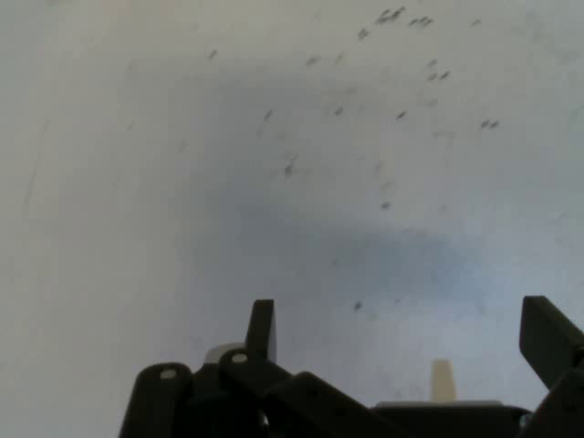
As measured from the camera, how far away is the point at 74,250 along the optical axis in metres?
0.312

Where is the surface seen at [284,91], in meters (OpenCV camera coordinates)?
(-0.004, -0.076, 0.326)

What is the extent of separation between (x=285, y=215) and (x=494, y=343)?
123 millimetres

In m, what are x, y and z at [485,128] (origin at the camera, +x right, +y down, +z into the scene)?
(0.106, -0.050, 0.302)

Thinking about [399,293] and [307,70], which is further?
[307,70]

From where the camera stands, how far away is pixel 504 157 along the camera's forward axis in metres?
0.296

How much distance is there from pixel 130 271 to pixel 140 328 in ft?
0.107

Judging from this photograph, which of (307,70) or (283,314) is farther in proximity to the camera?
(307,70)

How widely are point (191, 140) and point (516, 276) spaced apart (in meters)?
0.193

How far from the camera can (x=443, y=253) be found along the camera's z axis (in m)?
0.284

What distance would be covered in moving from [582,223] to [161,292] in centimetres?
22.0

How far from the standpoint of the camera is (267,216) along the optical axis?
303 mm

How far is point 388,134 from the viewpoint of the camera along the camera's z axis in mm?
309

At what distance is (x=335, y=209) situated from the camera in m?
0.299

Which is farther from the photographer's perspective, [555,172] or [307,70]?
[307,70]

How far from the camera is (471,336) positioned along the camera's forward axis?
0.270 meters

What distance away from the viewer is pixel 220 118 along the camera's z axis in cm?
32.6

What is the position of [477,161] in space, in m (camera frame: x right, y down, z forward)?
(0.100, -0.031, 0.297)

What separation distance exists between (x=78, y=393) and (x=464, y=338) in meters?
0.197

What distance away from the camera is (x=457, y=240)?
28.5 cm

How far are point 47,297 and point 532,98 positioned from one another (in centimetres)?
28.6
